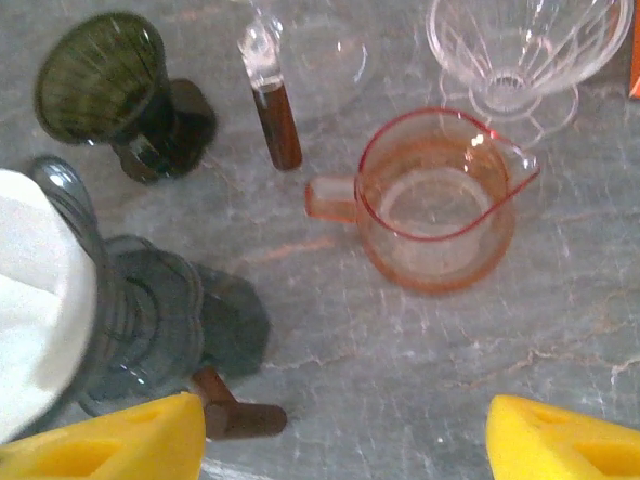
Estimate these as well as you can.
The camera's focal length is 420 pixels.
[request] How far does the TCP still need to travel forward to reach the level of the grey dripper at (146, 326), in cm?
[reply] 11.2
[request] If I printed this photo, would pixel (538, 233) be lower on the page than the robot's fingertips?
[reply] no
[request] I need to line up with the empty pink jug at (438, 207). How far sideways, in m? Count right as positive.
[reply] 0.066
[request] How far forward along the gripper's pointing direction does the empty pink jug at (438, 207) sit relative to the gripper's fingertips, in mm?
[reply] 219
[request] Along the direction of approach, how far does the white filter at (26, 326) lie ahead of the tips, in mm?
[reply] 84
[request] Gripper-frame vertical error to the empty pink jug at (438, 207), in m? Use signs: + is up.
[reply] -0.028
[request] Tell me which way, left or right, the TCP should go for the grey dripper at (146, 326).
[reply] left
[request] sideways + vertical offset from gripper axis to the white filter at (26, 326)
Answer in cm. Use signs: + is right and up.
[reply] (-14.1, -3.6)
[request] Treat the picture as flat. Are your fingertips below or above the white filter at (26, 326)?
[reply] below
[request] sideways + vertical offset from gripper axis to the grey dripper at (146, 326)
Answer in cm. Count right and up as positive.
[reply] (-10.3, -5.6)
